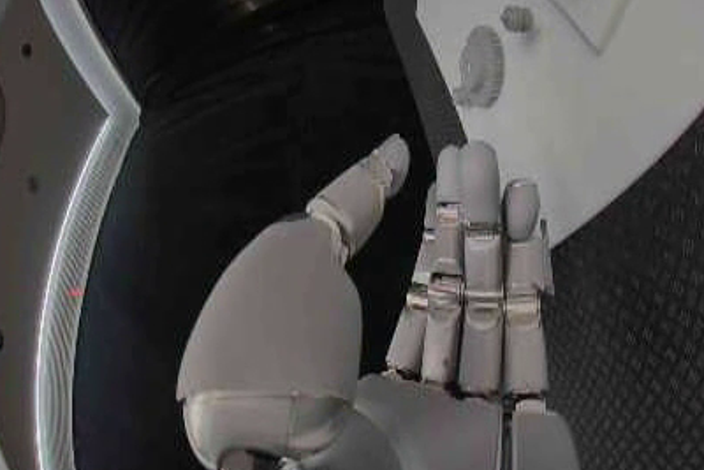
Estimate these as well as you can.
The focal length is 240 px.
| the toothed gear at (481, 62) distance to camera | 16.8 cm. |
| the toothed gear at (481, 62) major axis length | 5.9 cm. |
